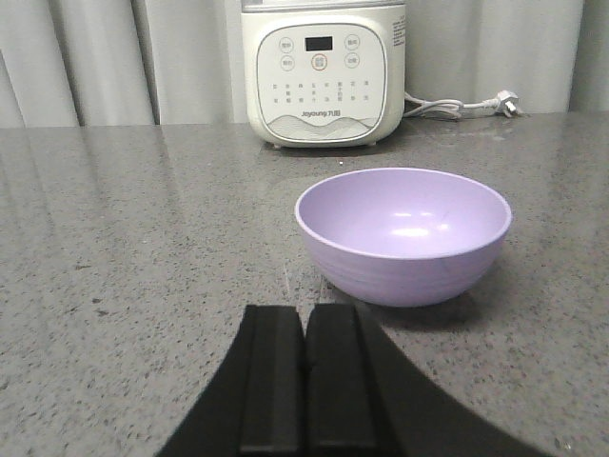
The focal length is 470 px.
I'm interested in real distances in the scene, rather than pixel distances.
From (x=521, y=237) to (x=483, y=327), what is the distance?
12.3cm

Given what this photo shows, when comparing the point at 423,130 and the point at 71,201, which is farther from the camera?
the point at 423,130

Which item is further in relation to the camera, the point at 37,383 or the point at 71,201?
the point at 71,201

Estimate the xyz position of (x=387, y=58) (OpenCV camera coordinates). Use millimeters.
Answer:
(93, -172, 526)

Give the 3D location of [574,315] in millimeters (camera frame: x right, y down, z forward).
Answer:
(161, 61, 284)

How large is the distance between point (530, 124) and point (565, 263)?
0.379 meters

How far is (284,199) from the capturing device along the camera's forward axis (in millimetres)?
467

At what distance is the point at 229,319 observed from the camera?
29.9 cm

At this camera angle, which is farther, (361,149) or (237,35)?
(237,35)

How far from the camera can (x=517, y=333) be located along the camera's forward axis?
0.273m

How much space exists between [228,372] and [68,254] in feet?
1.162

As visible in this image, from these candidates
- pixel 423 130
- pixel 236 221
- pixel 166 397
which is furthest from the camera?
pixel 423 130

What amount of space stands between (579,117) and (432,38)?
0.236 metres

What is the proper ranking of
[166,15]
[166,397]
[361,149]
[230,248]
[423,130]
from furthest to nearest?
[166,15], [423,130], [361,149], [230,248], [166,397]

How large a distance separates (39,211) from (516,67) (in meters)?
0.653

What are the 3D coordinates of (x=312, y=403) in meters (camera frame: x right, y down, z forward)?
(0.001, 0.031, 0.077)

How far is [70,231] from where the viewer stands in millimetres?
430

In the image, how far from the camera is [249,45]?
55.2 cm

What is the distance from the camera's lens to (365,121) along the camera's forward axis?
549mm

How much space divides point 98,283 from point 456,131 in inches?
19.38

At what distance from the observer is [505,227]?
26.6cm

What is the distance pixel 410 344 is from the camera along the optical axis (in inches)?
10.54

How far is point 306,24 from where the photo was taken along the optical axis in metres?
0.514
